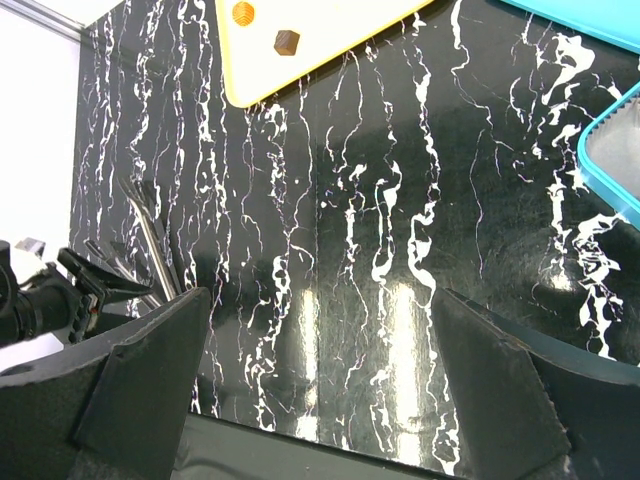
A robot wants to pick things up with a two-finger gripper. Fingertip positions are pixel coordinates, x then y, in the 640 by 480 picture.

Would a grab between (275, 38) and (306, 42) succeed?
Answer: Yes

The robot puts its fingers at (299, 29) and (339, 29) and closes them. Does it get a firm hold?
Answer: No

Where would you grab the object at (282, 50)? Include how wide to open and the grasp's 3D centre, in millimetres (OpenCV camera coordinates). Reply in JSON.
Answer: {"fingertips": [[287, 73], [299, 16]], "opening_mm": 71, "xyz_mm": [-37, -242, 474]}

